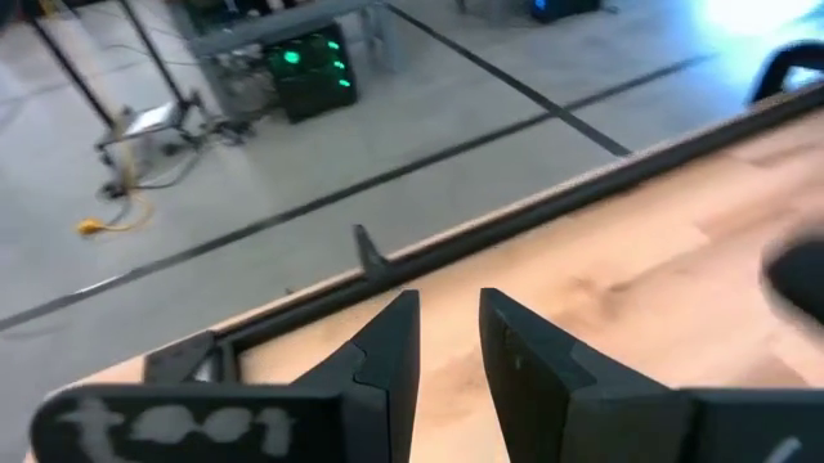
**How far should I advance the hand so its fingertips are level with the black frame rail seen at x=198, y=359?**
roughly 19.7 centimeters

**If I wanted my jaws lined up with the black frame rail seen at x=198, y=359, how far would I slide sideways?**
19.4 centimeters left

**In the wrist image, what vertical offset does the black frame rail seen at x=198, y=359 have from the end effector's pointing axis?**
16.3 centimeters down

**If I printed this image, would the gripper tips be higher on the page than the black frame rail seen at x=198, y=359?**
yes

